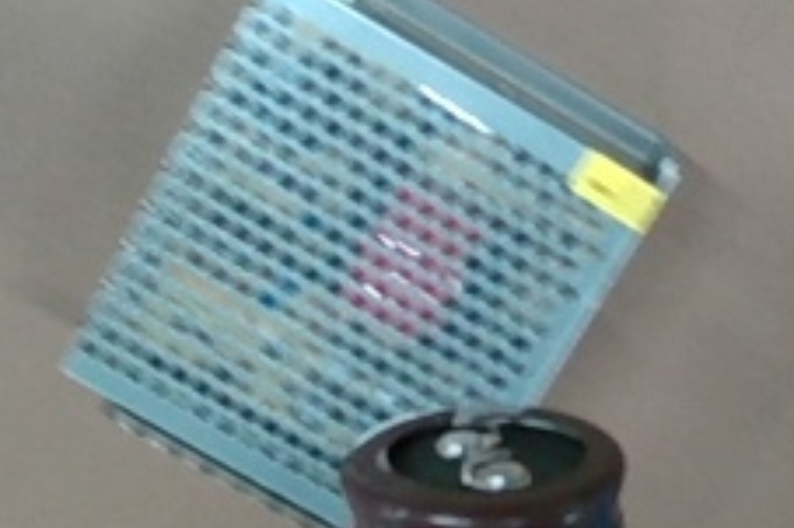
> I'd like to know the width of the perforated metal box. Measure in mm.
100 mm, roughly.
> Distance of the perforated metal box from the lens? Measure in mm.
Maybe 304 mm.
